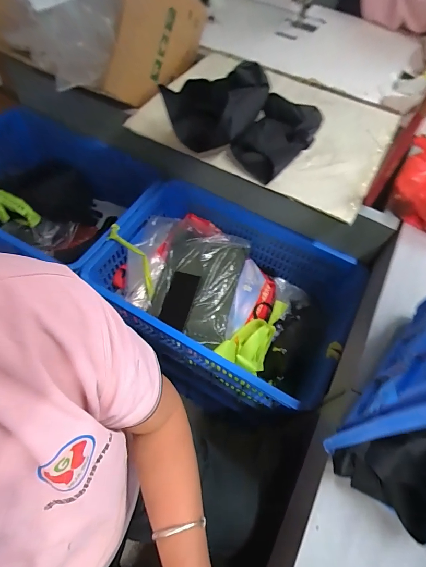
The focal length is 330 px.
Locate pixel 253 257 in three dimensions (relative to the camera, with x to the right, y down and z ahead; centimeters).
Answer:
(12.5, -8.1, 100.2)

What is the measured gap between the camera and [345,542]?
1.379ft

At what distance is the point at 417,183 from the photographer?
0.686m

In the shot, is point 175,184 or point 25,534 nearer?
point 25,534

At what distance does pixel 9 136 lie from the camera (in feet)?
3.564

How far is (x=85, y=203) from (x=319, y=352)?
904mm

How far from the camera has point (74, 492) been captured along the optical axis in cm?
24.3

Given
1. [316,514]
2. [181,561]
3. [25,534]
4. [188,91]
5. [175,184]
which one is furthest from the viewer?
[175,184]

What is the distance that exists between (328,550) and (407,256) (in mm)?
517

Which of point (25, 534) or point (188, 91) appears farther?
point (188, 91)

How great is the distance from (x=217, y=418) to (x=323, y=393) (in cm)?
55.9

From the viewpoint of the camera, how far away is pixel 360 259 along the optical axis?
80.0cm

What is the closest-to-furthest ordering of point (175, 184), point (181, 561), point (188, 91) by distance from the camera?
1. point (181, 561)
2. point (188, 91)
3. point (175, 184)

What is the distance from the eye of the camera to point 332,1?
4.377 feet

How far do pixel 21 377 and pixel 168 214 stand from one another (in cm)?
80.2

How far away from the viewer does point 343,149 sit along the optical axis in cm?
82.7

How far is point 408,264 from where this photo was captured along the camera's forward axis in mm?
636

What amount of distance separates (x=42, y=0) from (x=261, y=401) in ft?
3.618

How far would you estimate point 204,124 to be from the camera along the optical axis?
2.349 feet

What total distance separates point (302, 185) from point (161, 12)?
51.0cm

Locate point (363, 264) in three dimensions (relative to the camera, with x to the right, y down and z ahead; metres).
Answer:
(0.370, -0.047, 0.802)

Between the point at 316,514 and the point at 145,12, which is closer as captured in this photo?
the point at 316,514

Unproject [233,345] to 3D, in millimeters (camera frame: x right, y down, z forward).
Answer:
(52, 160, 839)
